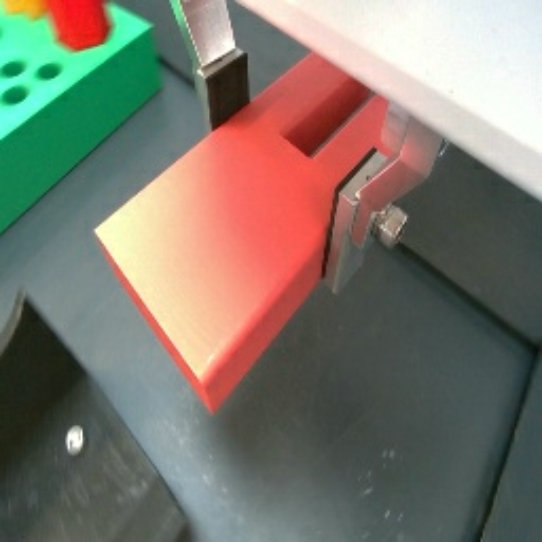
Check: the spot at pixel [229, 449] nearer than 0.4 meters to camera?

Yes.

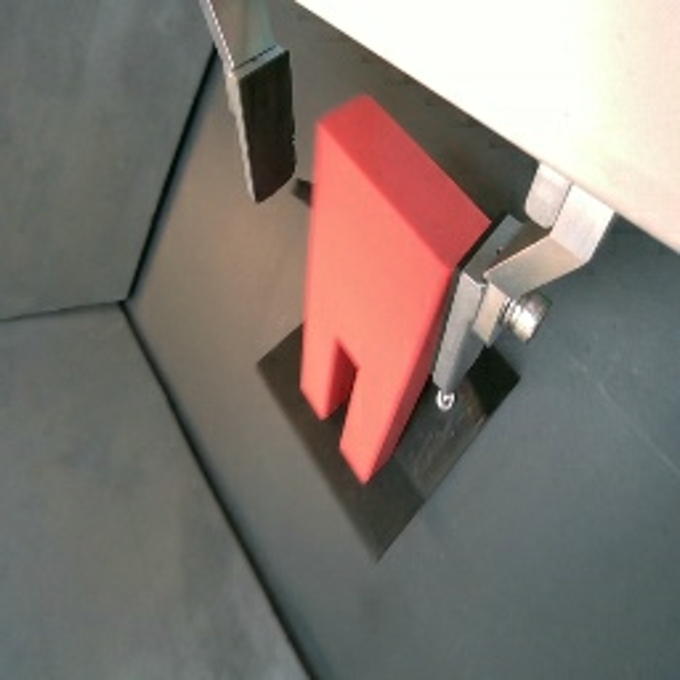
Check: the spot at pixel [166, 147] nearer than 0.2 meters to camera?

No.

